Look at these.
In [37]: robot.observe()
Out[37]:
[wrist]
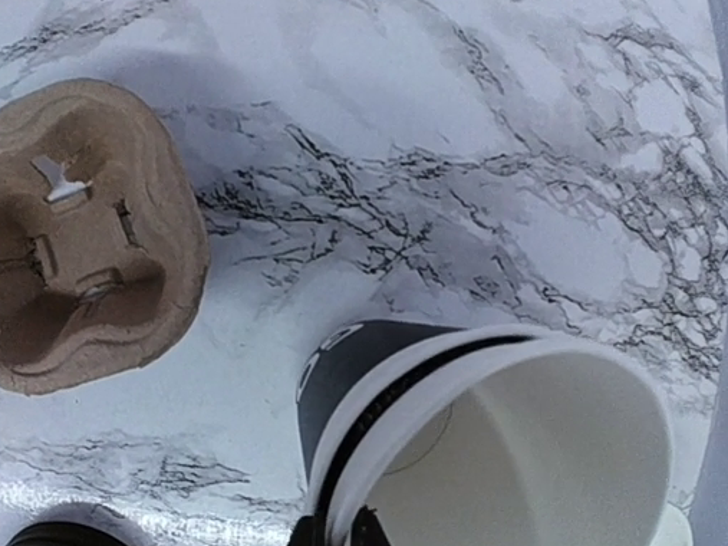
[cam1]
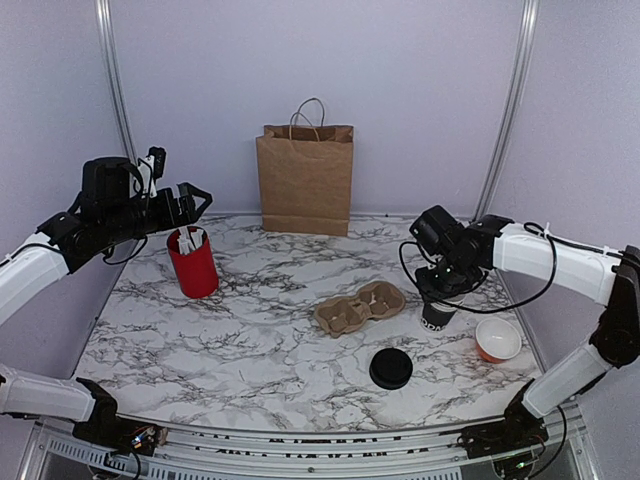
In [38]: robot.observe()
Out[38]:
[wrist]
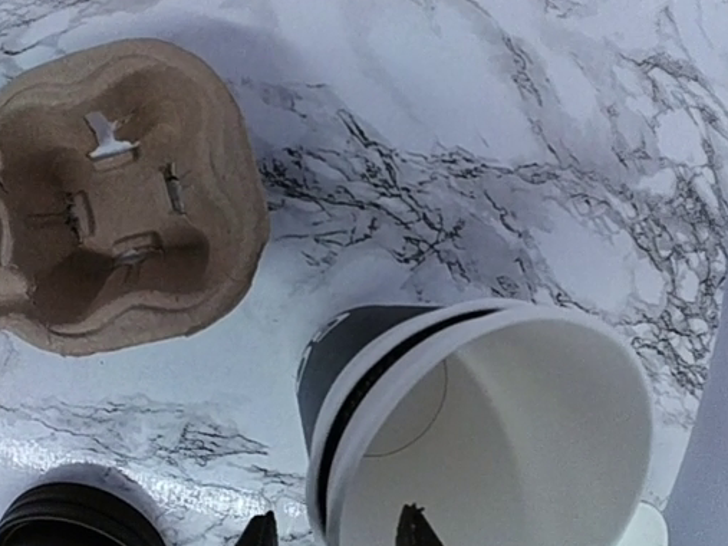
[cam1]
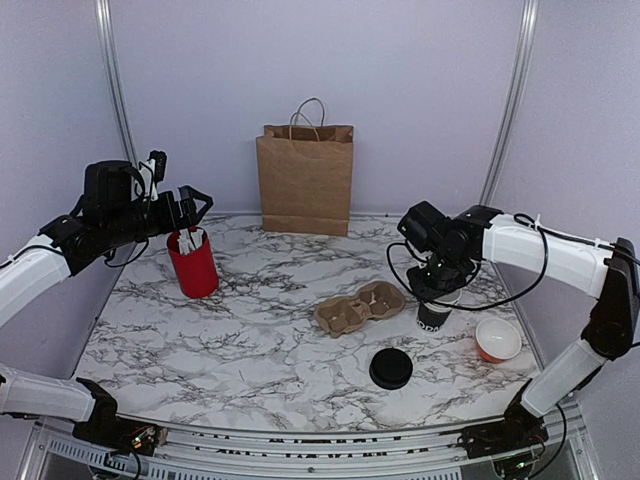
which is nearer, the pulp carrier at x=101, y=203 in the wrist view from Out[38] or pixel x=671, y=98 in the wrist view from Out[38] the pulp carrier at x=101, y=203 in the wrist view from Out[38]
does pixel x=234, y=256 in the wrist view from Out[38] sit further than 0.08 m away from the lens yes
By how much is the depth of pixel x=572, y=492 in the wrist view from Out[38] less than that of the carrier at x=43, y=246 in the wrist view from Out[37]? 0.052 m
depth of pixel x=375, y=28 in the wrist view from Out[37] 0.222 m
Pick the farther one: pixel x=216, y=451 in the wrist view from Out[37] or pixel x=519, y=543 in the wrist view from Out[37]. pixel x=216, y=451 in the wrist view from Out[37]
